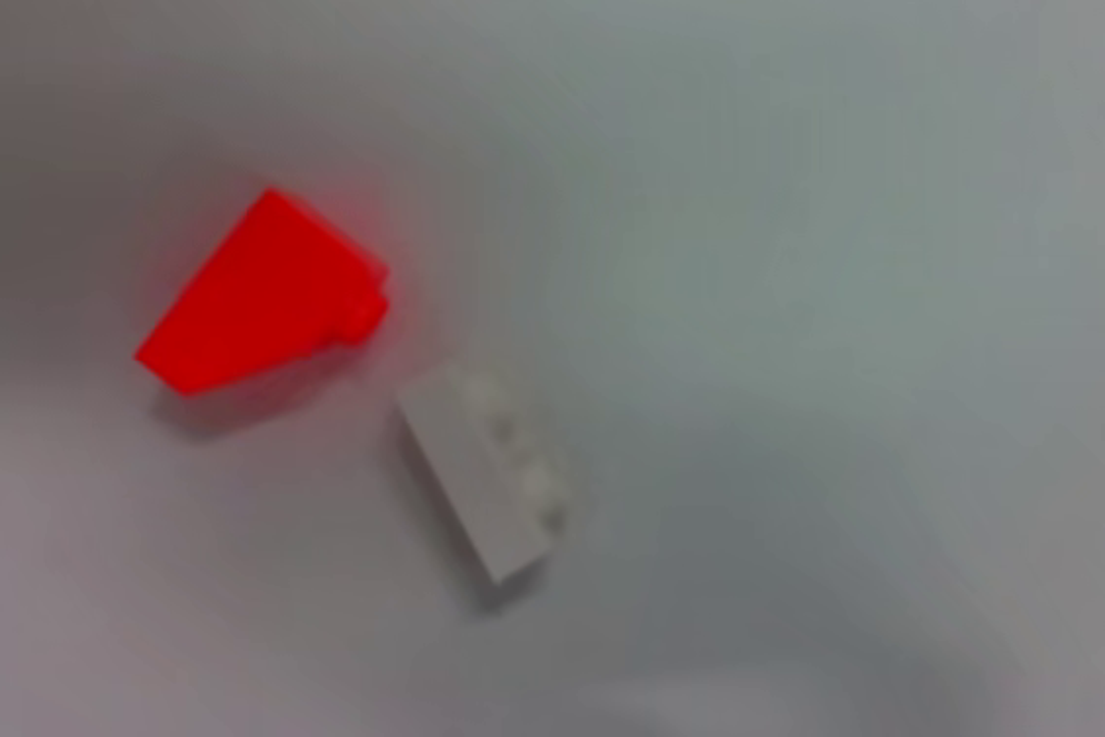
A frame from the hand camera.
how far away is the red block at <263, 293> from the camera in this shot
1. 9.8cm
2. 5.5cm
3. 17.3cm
3. 17.3cm

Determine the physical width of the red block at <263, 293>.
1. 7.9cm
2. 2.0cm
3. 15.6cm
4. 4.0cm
2. 2.0cm

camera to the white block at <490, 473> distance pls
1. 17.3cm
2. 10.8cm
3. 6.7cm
1. 17.3cm

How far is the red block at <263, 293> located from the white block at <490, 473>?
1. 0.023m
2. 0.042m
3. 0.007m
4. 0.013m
2. 0.042m

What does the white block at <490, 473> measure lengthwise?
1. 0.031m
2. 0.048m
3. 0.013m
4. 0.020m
1. 0.031m

